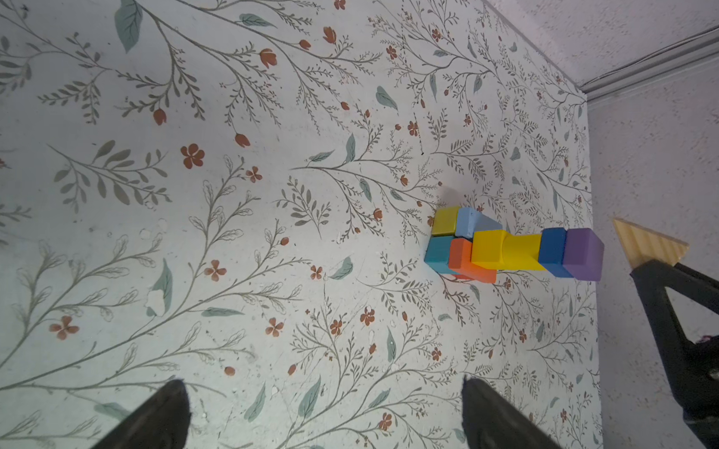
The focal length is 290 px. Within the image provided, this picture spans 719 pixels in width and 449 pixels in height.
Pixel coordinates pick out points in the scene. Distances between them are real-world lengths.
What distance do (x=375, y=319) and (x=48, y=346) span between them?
9.28 inches

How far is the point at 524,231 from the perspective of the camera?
46.5 centimetres

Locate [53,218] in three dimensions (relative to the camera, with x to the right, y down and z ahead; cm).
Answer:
(-17.9, -0.3, 15.1)

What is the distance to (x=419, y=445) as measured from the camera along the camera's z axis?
0.988ft

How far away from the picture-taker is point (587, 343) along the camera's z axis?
55.6 centimetres

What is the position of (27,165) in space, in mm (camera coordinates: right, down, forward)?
(-190, -32, 147)

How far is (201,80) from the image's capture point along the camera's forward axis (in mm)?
209

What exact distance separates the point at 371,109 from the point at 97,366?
0.296 m

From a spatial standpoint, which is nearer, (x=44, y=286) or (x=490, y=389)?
(x=490, y=389)

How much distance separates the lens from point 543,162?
0.524 meters

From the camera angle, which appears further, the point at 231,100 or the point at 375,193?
the point at 375,193

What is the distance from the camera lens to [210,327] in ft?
0.643

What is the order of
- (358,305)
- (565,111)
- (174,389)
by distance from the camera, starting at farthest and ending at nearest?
(565,111) > (358,305) > (174,389)

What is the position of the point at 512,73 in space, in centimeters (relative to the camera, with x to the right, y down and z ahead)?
(23.8, -22.3, 49.1)

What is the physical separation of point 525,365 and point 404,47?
43.0 centimetres

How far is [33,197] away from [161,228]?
6.6 centimetres

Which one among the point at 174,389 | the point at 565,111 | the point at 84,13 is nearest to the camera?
the point at 174,389

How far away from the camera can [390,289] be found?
29.8 cm

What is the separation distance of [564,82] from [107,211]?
2.438 feet

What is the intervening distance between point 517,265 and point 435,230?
0.290ft

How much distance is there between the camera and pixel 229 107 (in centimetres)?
21.9

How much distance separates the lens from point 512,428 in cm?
7.4

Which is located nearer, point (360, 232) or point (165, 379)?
point (165, 379)
